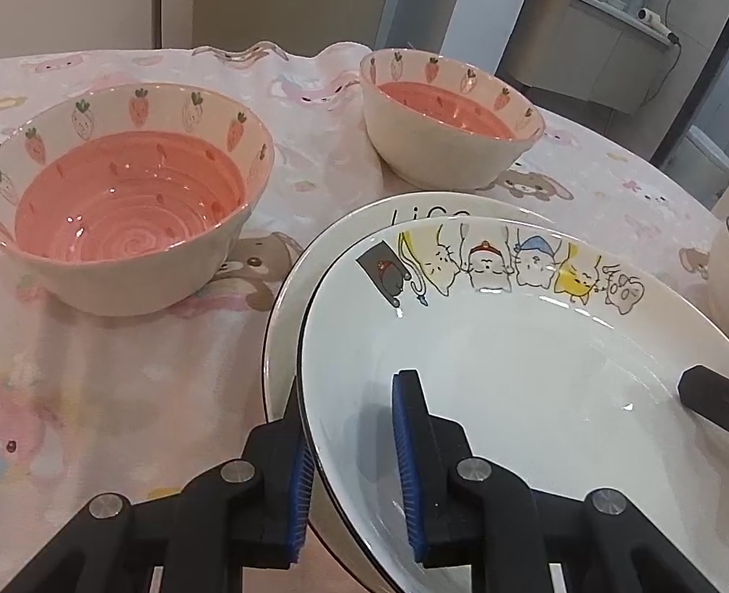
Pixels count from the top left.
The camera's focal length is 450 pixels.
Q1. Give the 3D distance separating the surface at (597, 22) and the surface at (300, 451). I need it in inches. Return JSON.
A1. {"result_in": 68.1}

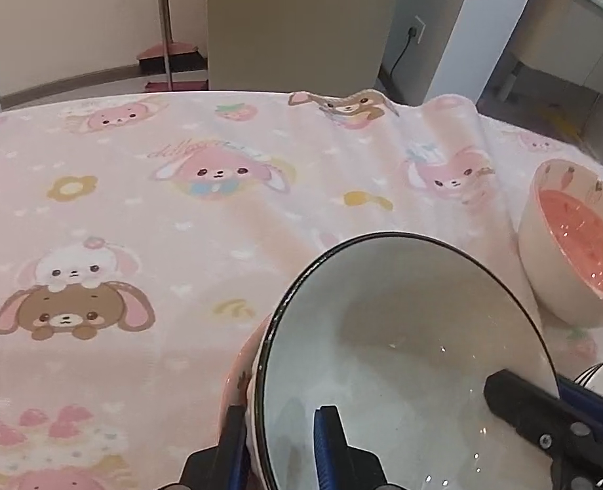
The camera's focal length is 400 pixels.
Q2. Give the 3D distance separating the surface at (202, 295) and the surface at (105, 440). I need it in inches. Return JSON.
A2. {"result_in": 3.5}

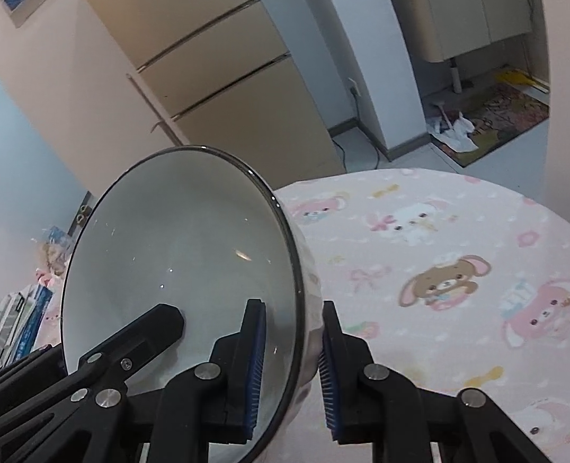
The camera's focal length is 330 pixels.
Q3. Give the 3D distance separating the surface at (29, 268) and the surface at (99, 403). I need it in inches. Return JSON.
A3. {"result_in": 122.1}

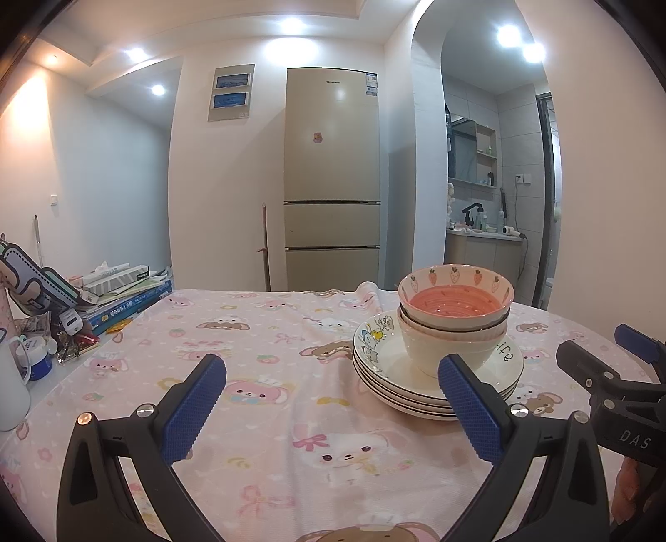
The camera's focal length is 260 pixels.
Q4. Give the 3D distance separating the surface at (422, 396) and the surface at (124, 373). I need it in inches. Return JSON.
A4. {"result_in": 13.6}

